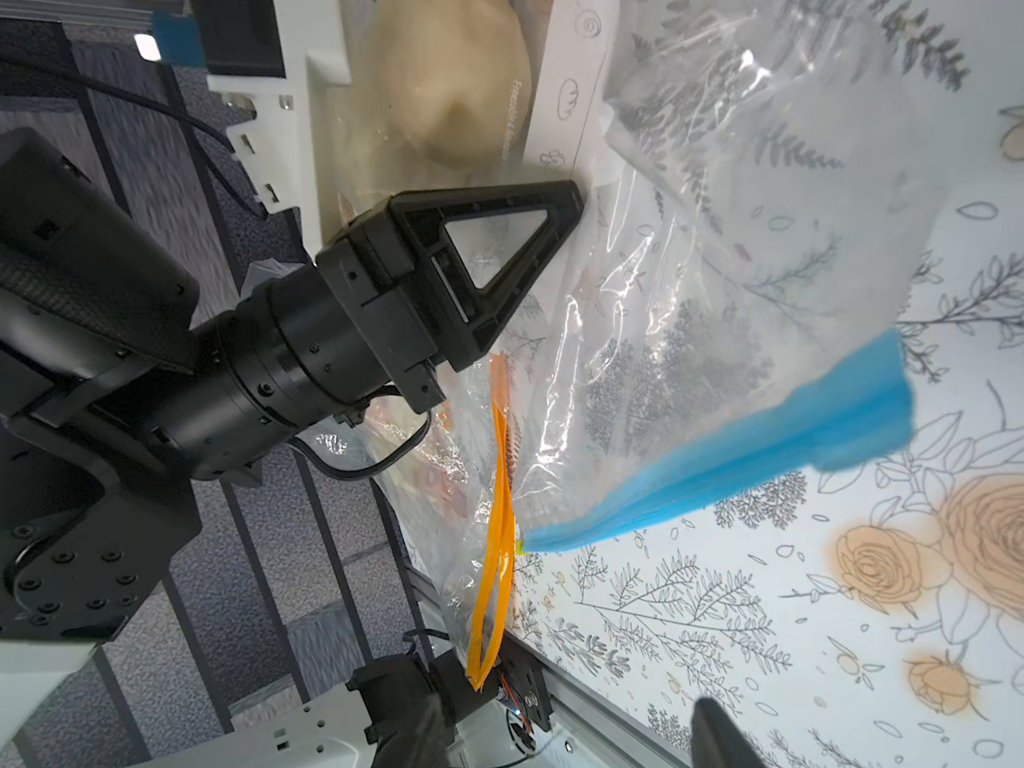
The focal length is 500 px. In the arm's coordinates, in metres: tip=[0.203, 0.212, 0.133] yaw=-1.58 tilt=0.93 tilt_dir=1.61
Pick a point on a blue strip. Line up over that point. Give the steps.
Blue strip: at (845, 417)
Spot straight below the gripper: (874, 496)
Error right in the image ~ -0.014 m
Error up in the image ~ 0.021 m
Image right, in the arm's axes = (cos(yaw), sin(yaw)) = (cos(-1.58), sin(-1.58)) = (-0.009, -1.000)
Image up, in the arm's axes = (-sin(yaw), cos(yaw)) = (1.000, -0.009)
Move = error right * image right + error up * image up = -0.014 * (-0.009, -1.000) + 0.021 * (1.000, -0.009) = (0.021, 0.014) m
Goal = tip + move = (0.203, 0.212) + (0.021, 0.014) = (0.224, 0.226) m
Distance to move = sqrt(0.021**2 + 0.014**2) = 0.025 m
Lined up already (within 0.02 m)? 0.025 >= 0.02, so no
